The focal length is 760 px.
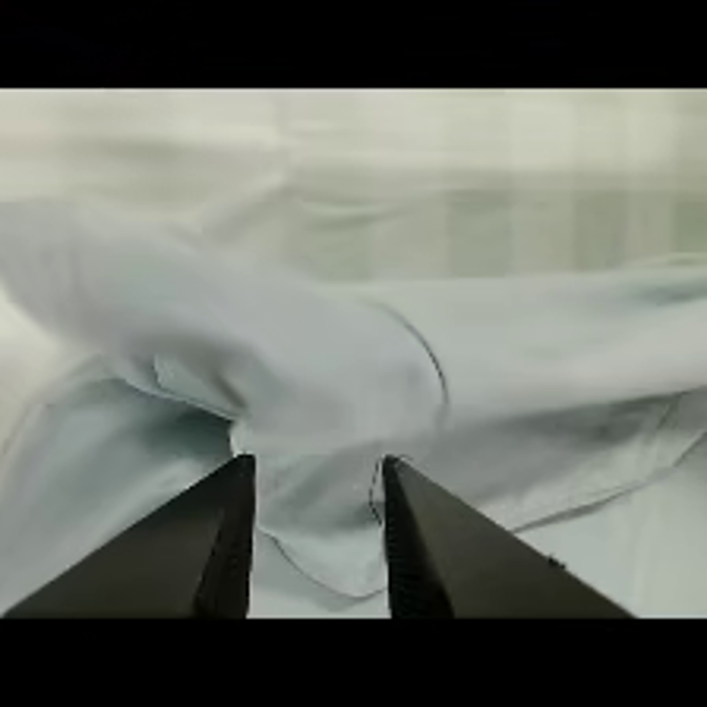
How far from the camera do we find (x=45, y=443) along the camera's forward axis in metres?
0.24

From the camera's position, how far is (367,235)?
0.30m

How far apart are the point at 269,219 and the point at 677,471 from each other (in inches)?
11.03

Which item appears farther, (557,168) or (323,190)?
(557,168)

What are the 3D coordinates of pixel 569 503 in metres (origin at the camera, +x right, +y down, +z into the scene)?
(0.120, 0.069, 0.379)

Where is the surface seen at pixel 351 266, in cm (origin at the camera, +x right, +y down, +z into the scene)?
(0.9, -3.9, 30.2)

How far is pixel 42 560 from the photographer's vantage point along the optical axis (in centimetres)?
24.7

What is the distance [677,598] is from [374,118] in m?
0.32

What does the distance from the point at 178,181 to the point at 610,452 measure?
26.0 centimetres

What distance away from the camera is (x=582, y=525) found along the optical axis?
0.39 meters

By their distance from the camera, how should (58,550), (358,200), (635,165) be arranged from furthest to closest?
(635,165), (358,200), (58,550)

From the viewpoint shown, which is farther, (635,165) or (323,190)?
(635,165)

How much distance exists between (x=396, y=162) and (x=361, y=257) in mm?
42

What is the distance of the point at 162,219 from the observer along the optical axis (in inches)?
10.27

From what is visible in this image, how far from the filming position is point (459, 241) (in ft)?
1.08

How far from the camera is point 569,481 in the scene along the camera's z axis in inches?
14.92

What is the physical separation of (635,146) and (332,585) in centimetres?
26.4

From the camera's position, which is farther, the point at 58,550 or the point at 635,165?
the point at 635,165

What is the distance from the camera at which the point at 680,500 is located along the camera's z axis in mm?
424

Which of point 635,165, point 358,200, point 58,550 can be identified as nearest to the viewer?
point 58,550

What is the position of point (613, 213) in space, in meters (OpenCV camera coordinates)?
(0.142, -0.076, 0.379)

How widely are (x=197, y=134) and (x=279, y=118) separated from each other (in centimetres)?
3.4

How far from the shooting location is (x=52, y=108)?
0.784 feet
